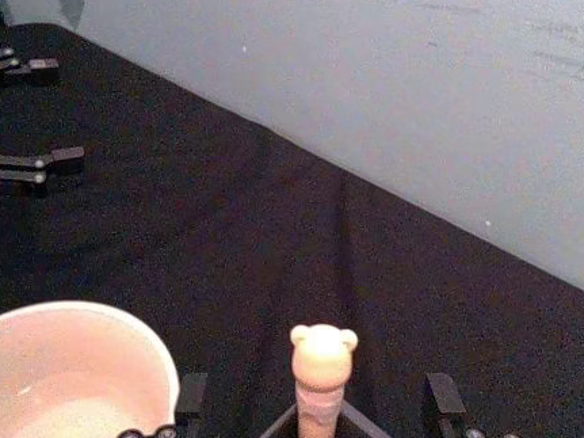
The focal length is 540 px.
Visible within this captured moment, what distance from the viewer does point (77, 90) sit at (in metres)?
0.62

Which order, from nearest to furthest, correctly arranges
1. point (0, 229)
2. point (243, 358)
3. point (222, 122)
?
point (243, 358)
point (0, 229)
point (222, 122)

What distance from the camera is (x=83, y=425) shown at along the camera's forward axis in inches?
11.61

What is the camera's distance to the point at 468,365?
0.35m

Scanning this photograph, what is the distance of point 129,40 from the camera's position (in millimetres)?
673

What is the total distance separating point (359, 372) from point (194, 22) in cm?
41.5

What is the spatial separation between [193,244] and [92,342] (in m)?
0.15

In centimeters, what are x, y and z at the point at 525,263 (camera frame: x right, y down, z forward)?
(18.7, 3.6, 42.6)

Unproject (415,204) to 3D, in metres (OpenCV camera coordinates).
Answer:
(0.114, -0.014, 0.493)

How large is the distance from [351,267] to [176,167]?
8.02 inches

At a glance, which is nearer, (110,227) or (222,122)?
(110,227)

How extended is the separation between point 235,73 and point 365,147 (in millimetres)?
172

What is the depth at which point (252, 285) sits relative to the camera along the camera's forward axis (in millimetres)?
399

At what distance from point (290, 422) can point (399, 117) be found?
327 mm

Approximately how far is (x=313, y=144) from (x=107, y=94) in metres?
0.26

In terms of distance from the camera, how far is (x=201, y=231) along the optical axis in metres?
0.44

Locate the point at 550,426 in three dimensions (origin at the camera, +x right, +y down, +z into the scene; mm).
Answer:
(157, 126, 321)

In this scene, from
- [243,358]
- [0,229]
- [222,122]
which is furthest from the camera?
[222,122]

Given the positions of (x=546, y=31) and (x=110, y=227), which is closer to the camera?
(x=546, y=31)

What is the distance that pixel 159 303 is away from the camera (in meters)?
0.38

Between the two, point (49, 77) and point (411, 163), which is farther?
point (411, 163)

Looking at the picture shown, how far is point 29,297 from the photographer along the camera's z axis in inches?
14.97

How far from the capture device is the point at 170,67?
64.0 centimetres
